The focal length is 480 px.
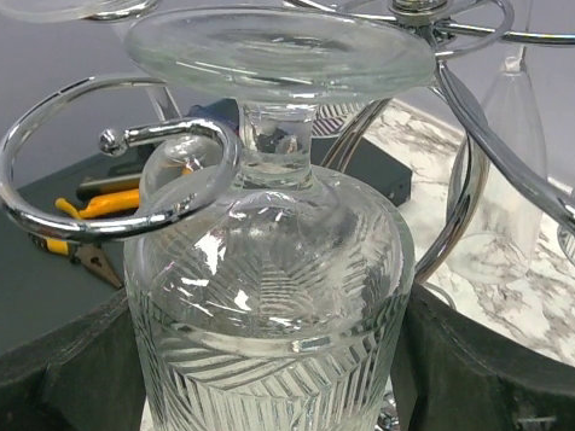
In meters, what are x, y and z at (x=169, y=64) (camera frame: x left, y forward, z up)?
(0.019, 0.079, 0.025)

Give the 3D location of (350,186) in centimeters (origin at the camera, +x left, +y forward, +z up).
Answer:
(-1.4, 10.4, 0.6)

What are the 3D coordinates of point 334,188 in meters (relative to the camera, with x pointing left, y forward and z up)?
(-0.010, 0.099, 0.006)

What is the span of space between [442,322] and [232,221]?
0.051 m

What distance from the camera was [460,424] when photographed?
87 mm

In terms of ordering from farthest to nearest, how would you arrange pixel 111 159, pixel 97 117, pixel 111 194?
pixel 97 117, pixel 111 159, pixel 111 194

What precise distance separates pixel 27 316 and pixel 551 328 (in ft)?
1.563

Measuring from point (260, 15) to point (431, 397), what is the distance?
3.62 inches

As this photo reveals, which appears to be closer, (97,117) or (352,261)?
(352,261)

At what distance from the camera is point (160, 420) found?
0.115 m

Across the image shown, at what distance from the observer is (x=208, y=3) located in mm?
659

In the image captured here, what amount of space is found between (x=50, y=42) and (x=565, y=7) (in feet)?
1.849

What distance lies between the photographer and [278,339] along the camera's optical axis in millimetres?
86

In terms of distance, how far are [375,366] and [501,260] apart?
0.412m

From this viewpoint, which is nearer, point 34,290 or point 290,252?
point 290,252

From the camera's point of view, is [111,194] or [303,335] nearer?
[303,335]

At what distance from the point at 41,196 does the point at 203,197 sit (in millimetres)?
543

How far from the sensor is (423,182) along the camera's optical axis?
1.853ft

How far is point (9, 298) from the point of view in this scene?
457 mm

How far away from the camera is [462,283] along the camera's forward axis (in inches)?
17.98

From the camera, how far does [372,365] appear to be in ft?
0.331

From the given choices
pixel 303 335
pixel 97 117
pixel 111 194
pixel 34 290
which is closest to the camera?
pixel 303 335

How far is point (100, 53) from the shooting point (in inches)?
23.83
